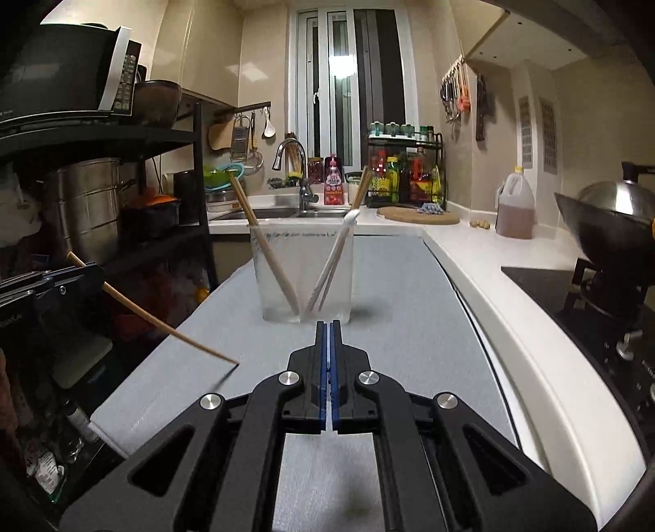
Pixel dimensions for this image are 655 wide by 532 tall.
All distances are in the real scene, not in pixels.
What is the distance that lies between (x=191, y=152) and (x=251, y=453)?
155.3 centimetres

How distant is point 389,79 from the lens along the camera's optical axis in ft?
3.77

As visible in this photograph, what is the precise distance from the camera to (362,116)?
1.27 m

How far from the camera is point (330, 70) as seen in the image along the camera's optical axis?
1.20m

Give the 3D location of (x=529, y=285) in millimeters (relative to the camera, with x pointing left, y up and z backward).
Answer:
(-357, -31, -338)

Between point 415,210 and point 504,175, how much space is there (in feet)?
1.41

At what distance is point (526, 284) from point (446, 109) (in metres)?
1.04

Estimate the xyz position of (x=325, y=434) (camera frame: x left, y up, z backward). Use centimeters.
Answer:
(0.2, -15.6, -19.8)

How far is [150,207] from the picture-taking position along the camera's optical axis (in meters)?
0.66

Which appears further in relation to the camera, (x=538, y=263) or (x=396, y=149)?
(x=396, y=149)

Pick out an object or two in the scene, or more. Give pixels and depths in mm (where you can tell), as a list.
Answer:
- grey mat (409, 327): 356 mm
- sink (295, 210)
- bottle rack (403, 172): 1188 mm

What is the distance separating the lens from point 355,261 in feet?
2.06

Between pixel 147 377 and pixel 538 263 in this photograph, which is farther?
pixel 538 263

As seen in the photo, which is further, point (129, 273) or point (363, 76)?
point (363, 76)

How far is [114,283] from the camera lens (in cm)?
47.7

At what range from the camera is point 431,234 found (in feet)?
2.25

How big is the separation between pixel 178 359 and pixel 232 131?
145.2 cm

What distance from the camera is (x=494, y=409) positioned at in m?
0.19
